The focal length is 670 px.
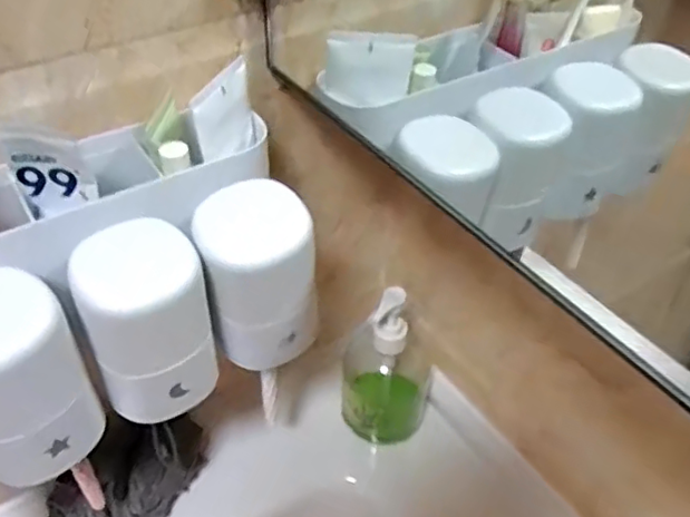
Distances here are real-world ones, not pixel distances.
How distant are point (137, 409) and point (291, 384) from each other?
0.278m

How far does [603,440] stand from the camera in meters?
0.501

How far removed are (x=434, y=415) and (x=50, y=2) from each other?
46.9 cm

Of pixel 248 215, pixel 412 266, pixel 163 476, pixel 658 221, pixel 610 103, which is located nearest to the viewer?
pixel 248 215

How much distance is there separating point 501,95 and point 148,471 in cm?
40.4

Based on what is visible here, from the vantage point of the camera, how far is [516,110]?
47.0 centimetres

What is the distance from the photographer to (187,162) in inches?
15.55

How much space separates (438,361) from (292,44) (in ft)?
1.083

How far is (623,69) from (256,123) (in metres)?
0.292

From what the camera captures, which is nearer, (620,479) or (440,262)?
(620,479)

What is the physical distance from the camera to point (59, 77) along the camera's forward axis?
385mm

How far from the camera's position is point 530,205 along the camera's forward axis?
0.501 meters

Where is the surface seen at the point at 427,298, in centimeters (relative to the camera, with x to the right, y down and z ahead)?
(7.7, 3.7, 63.3)

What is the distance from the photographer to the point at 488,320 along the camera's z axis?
565mm

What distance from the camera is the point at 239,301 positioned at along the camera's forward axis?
395 millimetres

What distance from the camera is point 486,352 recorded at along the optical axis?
0.582 metres

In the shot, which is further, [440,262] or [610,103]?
[440,262]

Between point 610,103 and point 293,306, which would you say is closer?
point 293,306

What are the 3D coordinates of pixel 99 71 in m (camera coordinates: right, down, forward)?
(-0.145, -0.111, 0.396)

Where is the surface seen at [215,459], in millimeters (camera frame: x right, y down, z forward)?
(-119, 184, 615)

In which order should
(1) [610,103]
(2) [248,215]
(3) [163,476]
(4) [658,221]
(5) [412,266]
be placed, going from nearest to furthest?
(2) [248,215] → (1) [610,103] → (3) [163,476] → (5) [412,266] → (4) [658,221]

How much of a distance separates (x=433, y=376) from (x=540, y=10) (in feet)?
1.114

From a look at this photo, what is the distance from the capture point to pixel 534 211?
50.7 centimetres
